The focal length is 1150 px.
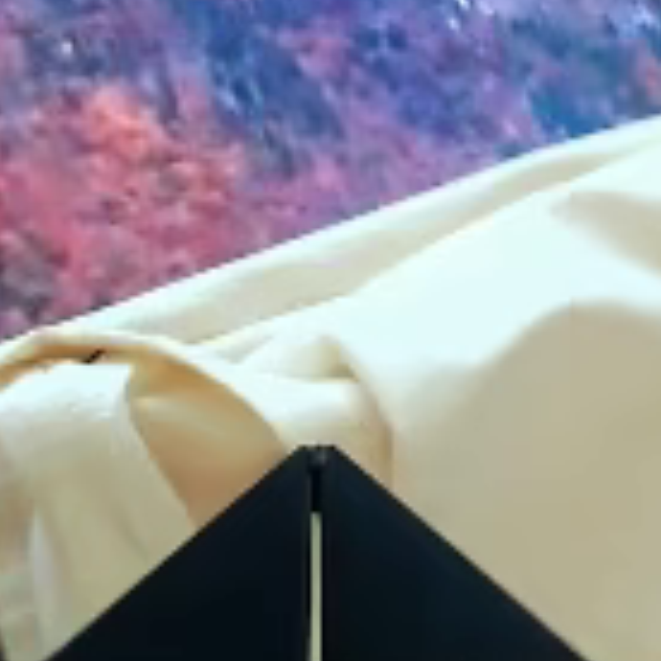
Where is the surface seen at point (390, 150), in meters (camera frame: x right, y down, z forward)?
(0.021, -0.062, 0.395)

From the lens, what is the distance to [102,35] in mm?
384

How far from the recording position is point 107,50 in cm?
38.4

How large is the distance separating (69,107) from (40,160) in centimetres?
2.0

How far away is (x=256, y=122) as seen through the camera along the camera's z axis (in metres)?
0.390

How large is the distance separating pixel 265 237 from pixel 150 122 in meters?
0.055

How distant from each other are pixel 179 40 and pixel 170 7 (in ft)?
0.039

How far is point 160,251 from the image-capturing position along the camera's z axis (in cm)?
38.5

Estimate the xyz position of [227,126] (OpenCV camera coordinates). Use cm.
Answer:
(-3.5, -6.9, 38.9)

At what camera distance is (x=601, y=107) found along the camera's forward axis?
1.323 ft

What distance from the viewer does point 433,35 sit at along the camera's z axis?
1.301 feet

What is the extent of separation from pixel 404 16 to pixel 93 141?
0.115m

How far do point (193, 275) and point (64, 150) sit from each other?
0.197 feet

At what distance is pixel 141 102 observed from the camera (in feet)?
1.265

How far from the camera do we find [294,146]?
0.392 m

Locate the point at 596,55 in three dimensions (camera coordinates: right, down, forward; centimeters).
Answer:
(9.3, -9.7, 40.3)

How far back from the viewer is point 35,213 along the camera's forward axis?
38.1cm
